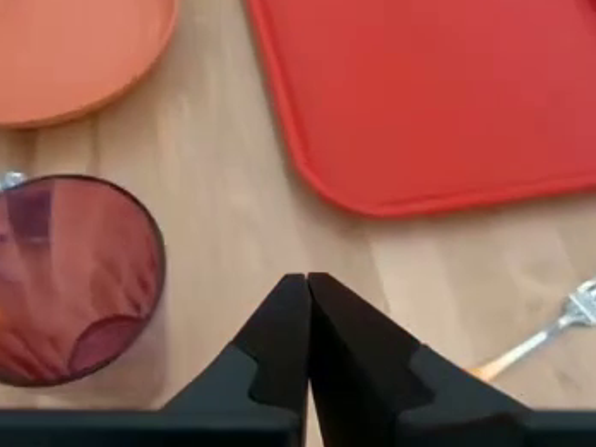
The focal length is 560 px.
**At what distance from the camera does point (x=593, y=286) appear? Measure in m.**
Approx. 0.40 meters.

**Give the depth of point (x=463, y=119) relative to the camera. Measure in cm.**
Approx. 46 centimeters.

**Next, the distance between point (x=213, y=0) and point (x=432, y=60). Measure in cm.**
Approx. 20 centimeters.

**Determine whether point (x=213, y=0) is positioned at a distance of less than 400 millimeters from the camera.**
No.

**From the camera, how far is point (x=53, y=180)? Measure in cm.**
Approx. 22 centimeters.

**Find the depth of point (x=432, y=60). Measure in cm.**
Approx. 48 centimeters.

